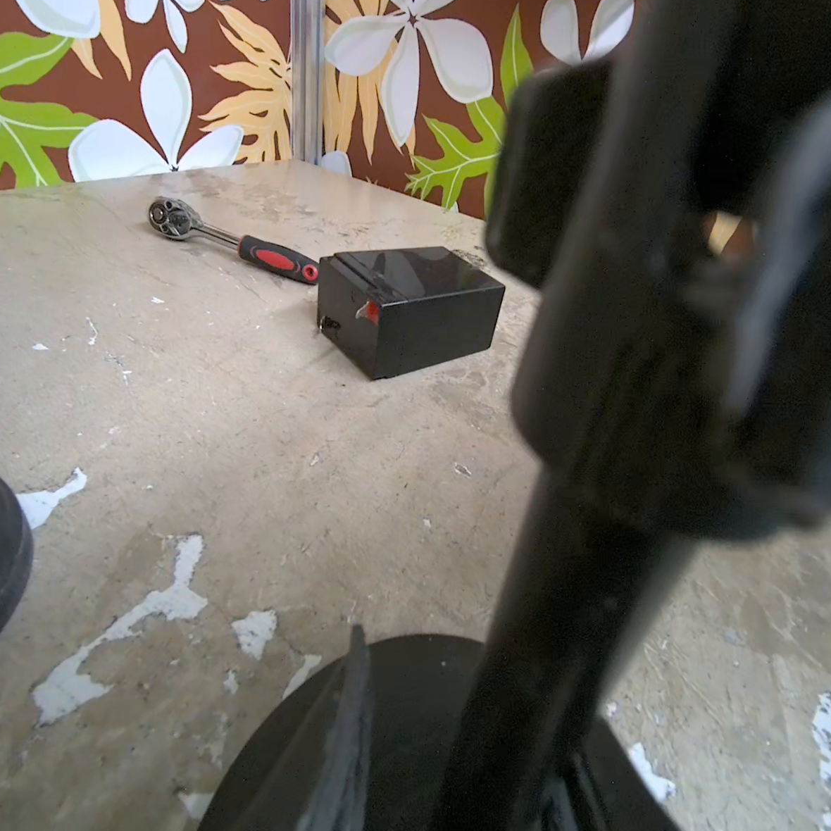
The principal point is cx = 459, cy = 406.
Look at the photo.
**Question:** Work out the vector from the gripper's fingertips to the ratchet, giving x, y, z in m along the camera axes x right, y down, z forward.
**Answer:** -0.181, -0.170, 0.272

